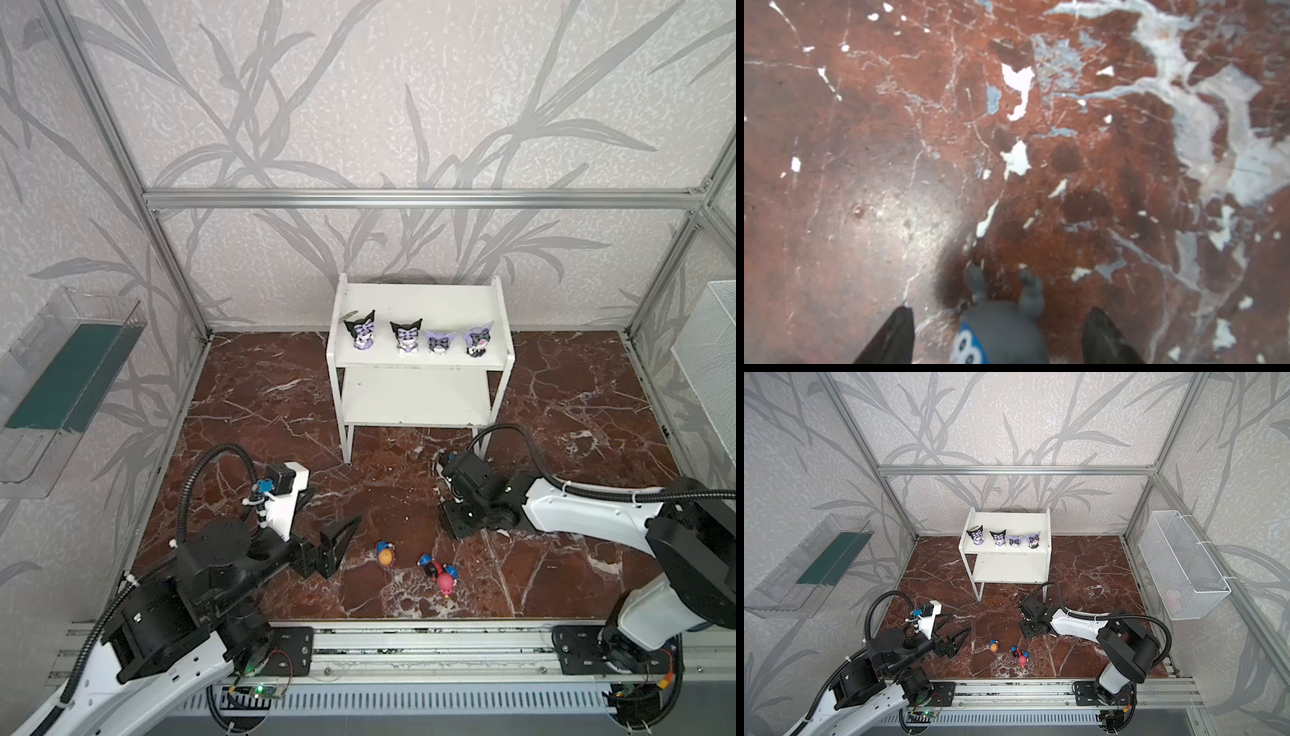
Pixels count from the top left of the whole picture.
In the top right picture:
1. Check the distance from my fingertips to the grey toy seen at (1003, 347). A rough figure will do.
Roughly 8mm
